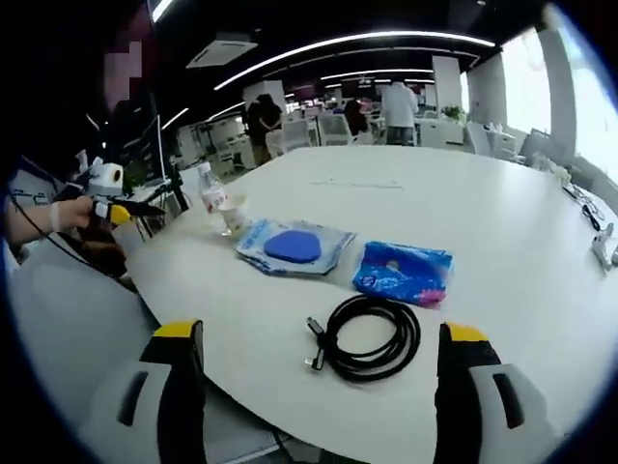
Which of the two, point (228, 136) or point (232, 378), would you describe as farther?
point (228, 136)

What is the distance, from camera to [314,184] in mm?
624

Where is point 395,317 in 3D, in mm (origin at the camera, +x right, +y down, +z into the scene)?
(90, 96, 214)

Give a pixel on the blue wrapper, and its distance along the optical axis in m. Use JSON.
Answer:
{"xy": [403, 273], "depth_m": 0.262}

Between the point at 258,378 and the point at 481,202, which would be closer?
the point at 258,378

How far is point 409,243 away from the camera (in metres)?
0.33

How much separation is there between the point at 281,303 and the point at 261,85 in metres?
5.76

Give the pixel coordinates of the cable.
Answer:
[372, 336]

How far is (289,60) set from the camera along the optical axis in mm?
3654

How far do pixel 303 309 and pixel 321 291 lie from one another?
37mm

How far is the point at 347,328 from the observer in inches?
8.73

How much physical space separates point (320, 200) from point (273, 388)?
43.4 cm

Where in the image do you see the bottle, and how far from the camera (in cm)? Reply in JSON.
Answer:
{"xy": [210, 189], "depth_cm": 39.4}

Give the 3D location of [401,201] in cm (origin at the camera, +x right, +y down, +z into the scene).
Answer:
(19.6, -7.9, 45.0)

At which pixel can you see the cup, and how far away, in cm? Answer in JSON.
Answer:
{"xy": [234, 214], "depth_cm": 38.0}

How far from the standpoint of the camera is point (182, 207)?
0.74 m

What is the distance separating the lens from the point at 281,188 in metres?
0.64

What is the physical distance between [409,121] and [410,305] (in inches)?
109.11

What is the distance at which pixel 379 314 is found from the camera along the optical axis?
22.7 centimetres

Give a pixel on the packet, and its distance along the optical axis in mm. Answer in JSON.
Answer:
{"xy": [294, 246], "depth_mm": 352}

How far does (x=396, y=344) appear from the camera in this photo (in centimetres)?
18.4

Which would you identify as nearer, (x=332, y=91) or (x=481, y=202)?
(x=481, y=202)
